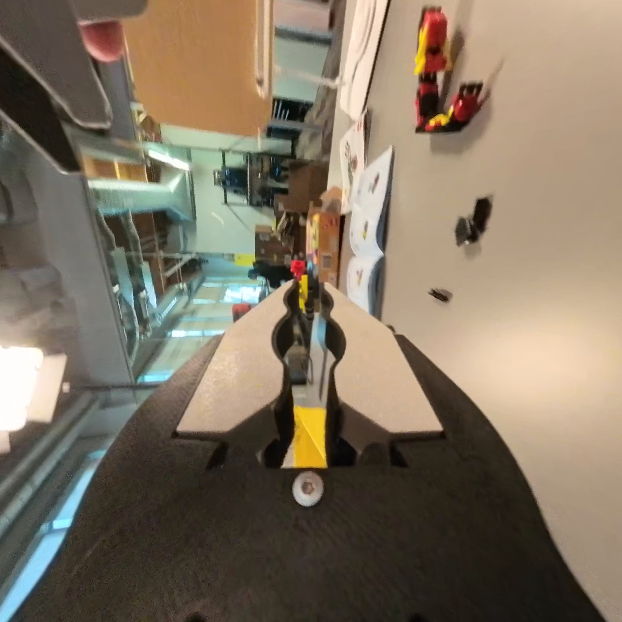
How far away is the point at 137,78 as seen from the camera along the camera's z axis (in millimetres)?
436

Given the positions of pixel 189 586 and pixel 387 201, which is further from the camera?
pixel 387 201

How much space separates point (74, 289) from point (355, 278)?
10.766ft

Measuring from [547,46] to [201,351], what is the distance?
25.4cm

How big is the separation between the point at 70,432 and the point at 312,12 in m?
5.336

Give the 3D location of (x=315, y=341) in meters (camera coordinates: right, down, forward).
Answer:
(0.013, 0.091, 0.770)

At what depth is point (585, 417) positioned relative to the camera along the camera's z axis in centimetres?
13.7

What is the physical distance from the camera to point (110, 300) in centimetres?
273.8

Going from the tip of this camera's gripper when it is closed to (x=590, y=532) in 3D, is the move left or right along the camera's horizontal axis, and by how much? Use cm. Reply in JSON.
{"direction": "right", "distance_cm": 14.4}

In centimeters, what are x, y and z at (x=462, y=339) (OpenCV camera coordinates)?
(12.7, 2.4, 21.9)

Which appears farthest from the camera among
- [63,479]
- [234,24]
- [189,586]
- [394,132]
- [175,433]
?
[63,479]

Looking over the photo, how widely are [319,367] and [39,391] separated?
2.587 feet

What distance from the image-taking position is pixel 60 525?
2423mm

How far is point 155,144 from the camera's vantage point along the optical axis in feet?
13.206

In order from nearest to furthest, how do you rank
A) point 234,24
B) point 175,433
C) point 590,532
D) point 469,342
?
1. point 175,433
2. point 590,532
3. point 469,342
4. point 234,24

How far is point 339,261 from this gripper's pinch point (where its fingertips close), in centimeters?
40.7

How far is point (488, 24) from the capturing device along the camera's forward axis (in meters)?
0.195

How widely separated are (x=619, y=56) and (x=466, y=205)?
9.9cm

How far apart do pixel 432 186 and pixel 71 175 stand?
3.149 metres

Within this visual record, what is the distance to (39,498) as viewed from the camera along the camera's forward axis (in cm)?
244.5

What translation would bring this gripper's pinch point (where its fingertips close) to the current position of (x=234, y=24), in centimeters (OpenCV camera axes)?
(-11.3, -40.7, 23.2)

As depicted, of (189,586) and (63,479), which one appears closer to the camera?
(189,586)

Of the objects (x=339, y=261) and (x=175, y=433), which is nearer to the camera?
(x=175, y=433)

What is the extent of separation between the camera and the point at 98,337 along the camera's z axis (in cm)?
284.6

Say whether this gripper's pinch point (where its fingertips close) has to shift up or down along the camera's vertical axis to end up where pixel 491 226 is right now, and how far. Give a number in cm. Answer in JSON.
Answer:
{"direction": "up", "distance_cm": 4.7}

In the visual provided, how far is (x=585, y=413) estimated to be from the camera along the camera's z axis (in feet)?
0.449

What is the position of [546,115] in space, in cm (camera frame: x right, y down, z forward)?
(14.0, -11.6, 15.5)
